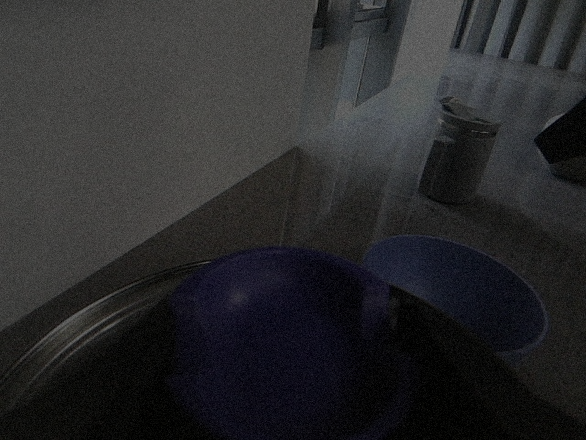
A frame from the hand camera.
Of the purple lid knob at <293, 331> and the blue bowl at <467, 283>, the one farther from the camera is the blue bowl.
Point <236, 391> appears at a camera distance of 9.3 cm.
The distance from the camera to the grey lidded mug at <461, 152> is 63.1 cm.
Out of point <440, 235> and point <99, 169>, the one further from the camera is point <440, 235>.
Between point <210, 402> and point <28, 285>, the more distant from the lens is point <28, 285>.
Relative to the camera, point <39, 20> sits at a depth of 29.8 cm.
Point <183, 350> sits 9.7 cm from the camera.
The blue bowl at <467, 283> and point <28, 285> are 38.3 cm apart.
